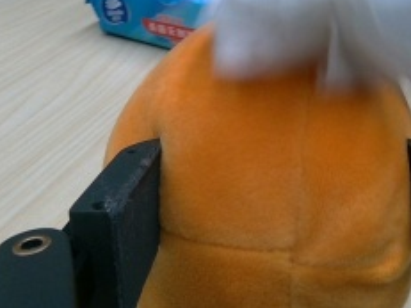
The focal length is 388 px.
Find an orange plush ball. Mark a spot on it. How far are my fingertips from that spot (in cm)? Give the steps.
Where the fingertips would meet: pixel (282, 164), depth ≈ 11.4 cm
Orange plush ball: pixel (272, 211), depth ≈ 8.1 cm
Ahead = object depth - fingertip depth = 8.1 - 11.4 = -3.3 cm
Right of the fingertips ≈ -0.5 cm
Down from the fingertips ≈ 0.8 cm
Total distance = √(ahead² + right² + down²) = √((-3.3)² + (-0.5)² + 0.8²) = 3.4 cm
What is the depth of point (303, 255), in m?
0.080
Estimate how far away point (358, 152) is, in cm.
8.3
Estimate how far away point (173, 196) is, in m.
0.085
